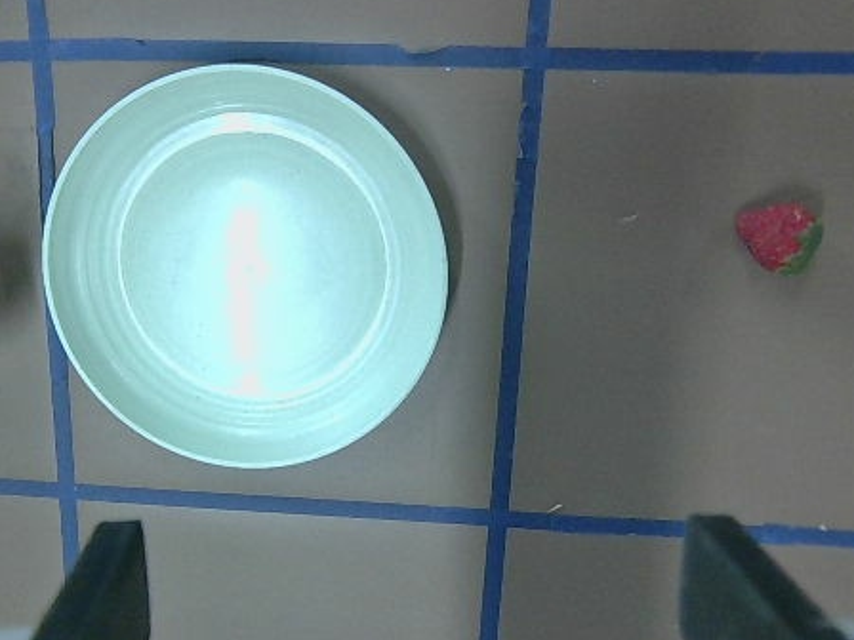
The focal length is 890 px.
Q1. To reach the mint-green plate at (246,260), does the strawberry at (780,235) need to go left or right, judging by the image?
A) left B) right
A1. A

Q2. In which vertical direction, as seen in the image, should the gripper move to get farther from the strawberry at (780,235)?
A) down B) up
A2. A

